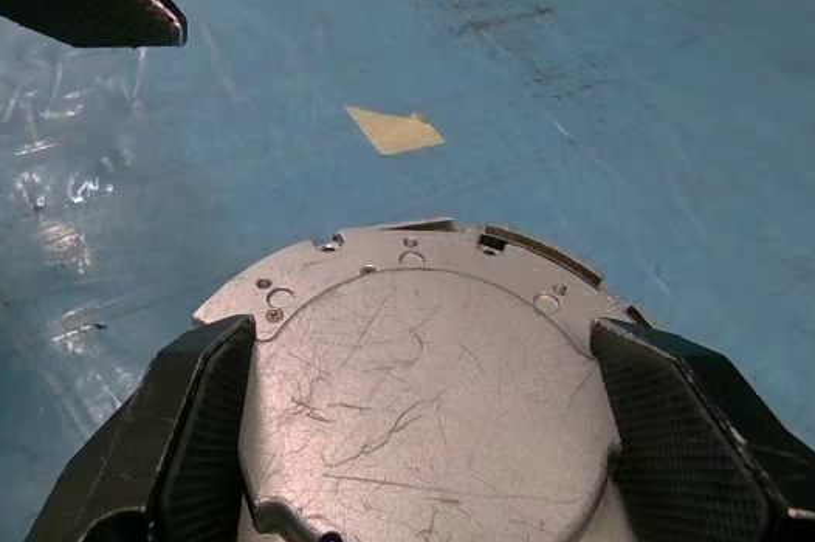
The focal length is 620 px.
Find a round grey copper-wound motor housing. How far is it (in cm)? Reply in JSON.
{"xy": [429, 440], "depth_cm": 8.7}
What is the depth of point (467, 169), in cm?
20.6
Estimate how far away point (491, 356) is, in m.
0.098
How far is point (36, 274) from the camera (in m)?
0.168
